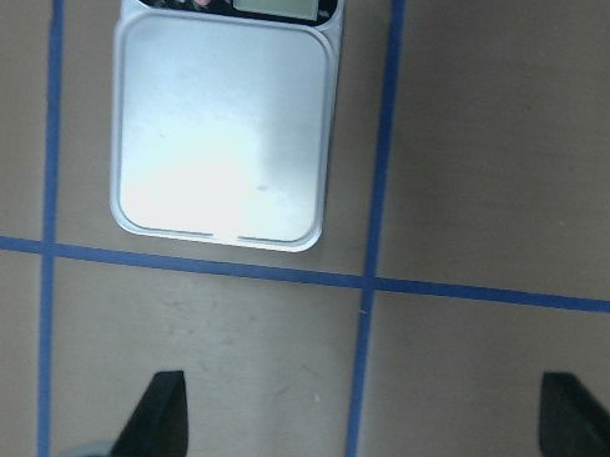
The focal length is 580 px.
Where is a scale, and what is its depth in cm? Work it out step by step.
Pixel: (228, 39)
Edges: (114, 77), (333, 100)
Span in the image = √((333 − 114)² + (100 − 77)²) = 220 px
Actual span ≈ 14.2 cm
Depth = focal length × actual span / span in the image = 580 × 14.2 / 220 = 37.4 cm
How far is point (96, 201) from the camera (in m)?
0.418
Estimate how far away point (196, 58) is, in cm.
37.4
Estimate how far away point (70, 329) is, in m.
0.428
